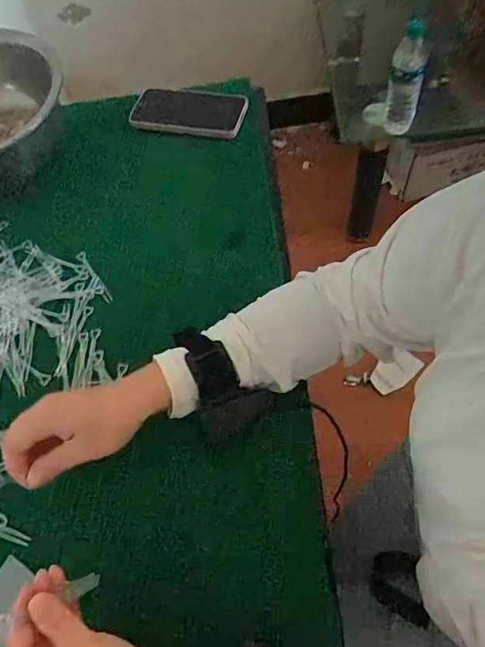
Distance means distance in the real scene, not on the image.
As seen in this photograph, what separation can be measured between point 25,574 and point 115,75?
0.917 metres

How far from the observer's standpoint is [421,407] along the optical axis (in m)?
0.351

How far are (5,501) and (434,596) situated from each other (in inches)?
14.79

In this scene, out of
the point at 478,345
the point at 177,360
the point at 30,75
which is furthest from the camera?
the point at 30,75

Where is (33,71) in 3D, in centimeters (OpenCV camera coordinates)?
(-28.1, -34.0, 63.7)

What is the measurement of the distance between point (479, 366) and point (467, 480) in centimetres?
7.5

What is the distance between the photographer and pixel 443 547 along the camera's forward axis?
337mm

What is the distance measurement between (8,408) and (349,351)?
341 millimetres

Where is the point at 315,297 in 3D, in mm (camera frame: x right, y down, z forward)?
(65, -23, 422)

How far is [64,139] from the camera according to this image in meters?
0.613

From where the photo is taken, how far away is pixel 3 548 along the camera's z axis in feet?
1.335

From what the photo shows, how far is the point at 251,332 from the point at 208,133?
34.3 centimetres

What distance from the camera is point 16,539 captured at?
41.0 centimetres

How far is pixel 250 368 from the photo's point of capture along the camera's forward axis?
41.0 centimetres

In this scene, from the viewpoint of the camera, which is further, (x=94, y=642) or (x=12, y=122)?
(x=12, y=122)

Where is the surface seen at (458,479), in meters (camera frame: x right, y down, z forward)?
(0.141, 0.102, 0.309)

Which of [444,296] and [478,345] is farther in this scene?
[444,296]

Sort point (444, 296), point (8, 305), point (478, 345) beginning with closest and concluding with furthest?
point (478, 345)
point (444, 296)
point (8, 305)

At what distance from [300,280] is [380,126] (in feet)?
2.515

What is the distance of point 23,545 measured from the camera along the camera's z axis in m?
0.407

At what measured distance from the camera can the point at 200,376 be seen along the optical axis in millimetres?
419

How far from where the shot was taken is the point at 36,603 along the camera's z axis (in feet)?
1.031

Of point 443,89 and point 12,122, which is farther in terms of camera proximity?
point 443,89
